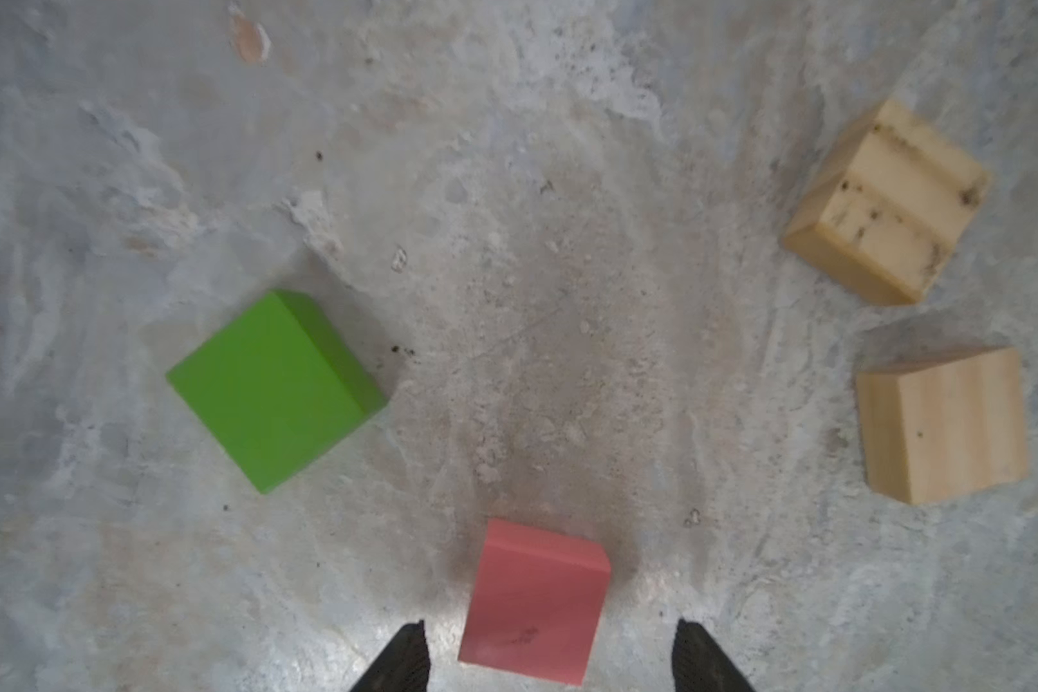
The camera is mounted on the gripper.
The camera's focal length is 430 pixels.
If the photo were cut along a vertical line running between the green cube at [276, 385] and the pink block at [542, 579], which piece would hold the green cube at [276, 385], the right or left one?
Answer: left
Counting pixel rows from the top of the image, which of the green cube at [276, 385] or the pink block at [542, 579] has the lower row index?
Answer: the green cube
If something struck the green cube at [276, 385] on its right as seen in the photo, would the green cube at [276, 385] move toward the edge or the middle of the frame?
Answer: the edge
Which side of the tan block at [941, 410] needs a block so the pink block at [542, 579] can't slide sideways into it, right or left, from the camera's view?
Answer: left
